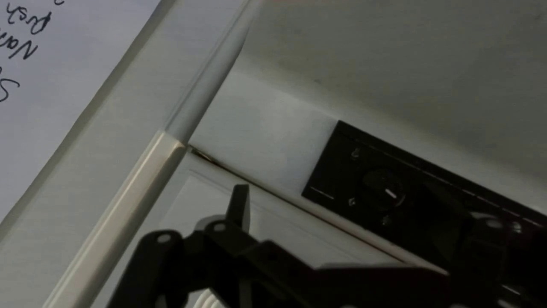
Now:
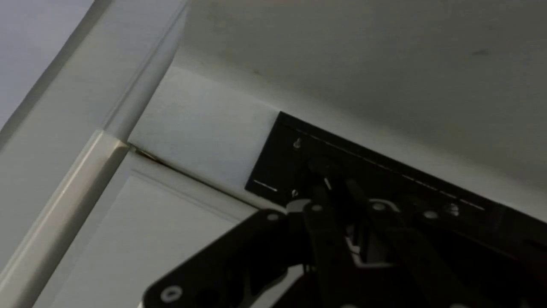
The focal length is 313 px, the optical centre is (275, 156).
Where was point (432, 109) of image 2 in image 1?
[503, 127]
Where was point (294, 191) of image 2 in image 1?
[351, 199]
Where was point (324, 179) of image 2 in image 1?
[386, 189]
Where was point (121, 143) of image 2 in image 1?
[180, 144]
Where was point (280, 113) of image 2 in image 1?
[339, 122]
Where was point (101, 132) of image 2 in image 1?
[162, 133]
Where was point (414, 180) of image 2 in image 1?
[476, 196]
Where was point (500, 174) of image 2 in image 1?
out of view
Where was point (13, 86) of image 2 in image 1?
[83, 86]
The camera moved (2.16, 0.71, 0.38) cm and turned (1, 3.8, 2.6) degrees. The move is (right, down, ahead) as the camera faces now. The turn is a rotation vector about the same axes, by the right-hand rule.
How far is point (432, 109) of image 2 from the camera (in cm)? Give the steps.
Same point in image 1: (503, 127)
Lens distortion: small
Corrected for the turn = (503, 127) rotated by (-1, -3.8, -2.6) degrees = (471, 124)
Parallax in x = 471 - 432 = 39 px
Pixels from centre = 471 - 275 = 196 px
Depth = (focal length × move right - pixels from centre × move ahead) / parallax = (313 × 2.16 - 196 × 0.38) / 39 = (676.08 - 74.48) / 39 = 601.6 / 39 = 15.4 cm
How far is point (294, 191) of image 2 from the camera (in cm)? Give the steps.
Same point in image 1: (351, 199)
Lens distortion: small
Corrected for the turn = (351, 199) rotated by (-1, -3.8, -2.6) degrees = (331, 201)
Parallax in x = 331 - 294 = 37 px
Pixels from centre = 331 - 275 = 56 px
Depth = (focal length × move right - pixels from centre × move ahead) / parallax = (313 × 2.16 - 56 × 0.38) / 37 = (676.08 - 21.28) / 37 = 654.8 / 37 = 17.7 cm
